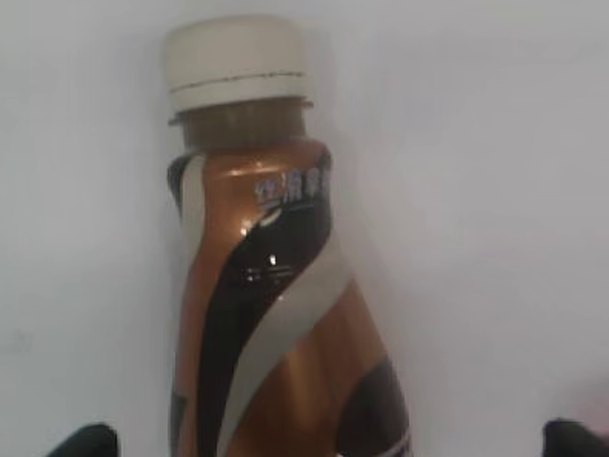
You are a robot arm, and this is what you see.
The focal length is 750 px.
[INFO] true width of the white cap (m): 0.017
